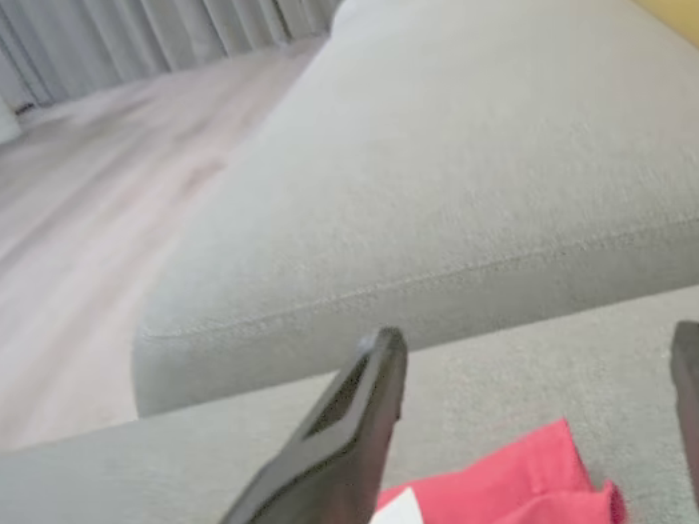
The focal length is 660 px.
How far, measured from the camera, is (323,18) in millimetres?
3473

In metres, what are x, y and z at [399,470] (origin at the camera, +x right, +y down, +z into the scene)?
(0.018, 0.077, 0.244)

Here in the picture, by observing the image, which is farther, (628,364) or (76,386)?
(76,386)

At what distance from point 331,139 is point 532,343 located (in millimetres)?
409

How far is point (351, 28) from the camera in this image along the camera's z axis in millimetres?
1253

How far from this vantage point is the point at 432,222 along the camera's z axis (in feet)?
1.557

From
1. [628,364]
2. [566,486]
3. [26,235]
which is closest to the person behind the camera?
[566,486]

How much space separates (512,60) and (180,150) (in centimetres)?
173.6

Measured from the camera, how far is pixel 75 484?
12.81 inches

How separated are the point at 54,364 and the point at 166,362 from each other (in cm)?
87.6

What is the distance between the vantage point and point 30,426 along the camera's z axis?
114.4cm

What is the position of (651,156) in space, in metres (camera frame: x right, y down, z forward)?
(0.215, -0.078, 0.443)

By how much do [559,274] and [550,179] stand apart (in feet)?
0.262

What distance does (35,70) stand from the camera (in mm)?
3804

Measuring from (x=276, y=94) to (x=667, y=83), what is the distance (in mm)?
2166

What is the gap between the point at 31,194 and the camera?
2.408 m

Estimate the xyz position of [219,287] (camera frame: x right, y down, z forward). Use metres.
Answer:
(-0.090, 0.019, 0.514)

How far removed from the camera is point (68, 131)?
3108 mm

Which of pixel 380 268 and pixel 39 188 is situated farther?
pixel 39 188

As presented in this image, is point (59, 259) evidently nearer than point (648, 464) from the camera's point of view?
No

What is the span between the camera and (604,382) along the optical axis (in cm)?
24.7

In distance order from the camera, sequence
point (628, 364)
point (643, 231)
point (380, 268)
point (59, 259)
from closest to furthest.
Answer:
point (628, 364)
point (643, 231)
point (380, 268)
point (59, 259)

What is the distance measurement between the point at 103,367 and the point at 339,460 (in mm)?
1222
